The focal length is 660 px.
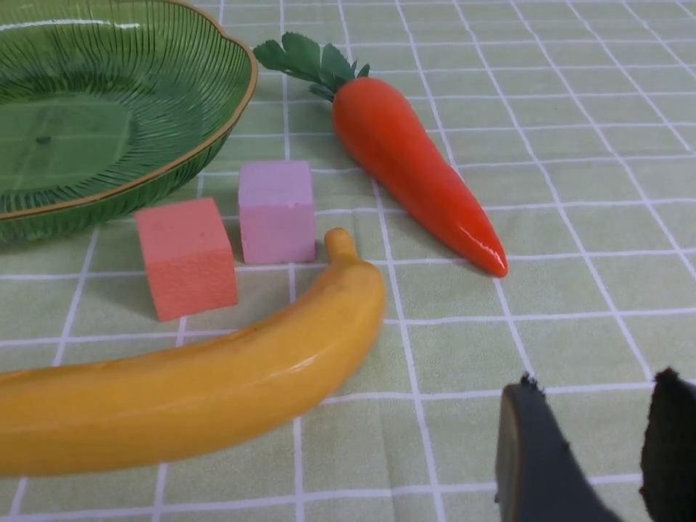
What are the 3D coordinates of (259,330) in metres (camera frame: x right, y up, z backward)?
(-0.033, -0.026, -0.247)

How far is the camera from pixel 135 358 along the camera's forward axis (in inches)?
9.46

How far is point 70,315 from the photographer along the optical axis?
28.8 cm

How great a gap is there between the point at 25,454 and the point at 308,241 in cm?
14.7

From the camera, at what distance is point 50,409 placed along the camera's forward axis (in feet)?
0.719

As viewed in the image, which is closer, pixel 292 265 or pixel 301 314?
pixel 301 314

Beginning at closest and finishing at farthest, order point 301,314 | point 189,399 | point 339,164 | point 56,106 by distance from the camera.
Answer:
point 189,399 < point 301,314 < point 339,164 < point 56,106

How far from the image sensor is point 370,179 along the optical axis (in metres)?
0.369

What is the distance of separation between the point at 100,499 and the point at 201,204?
5.04 inches

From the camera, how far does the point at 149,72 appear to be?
1.431 ft

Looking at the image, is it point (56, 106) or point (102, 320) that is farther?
point (56, 106)

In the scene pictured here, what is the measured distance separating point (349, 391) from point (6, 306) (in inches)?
6.22

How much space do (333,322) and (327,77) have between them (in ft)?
0.645

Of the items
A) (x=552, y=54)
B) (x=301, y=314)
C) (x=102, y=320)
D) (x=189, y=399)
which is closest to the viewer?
(x=189, y=399)

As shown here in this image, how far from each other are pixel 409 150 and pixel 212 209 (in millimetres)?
110

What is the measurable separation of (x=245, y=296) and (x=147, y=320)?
0.044 metres

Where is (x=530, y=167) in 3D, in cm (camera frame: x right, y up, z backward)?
(10.5, 5.4, -38.1)

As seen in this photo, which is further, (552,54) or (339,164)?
(552,54)

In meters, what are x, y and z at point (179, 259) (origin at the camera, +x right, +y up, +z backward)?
(-0.069, 0.000, -0.268)

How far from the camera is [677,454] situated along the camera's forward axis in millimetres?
103

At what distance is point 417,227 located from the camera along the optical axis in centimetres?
33.8

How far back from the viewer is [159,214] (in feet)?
0.936

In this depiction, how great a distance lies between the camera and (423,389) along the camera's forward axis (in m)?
0.262
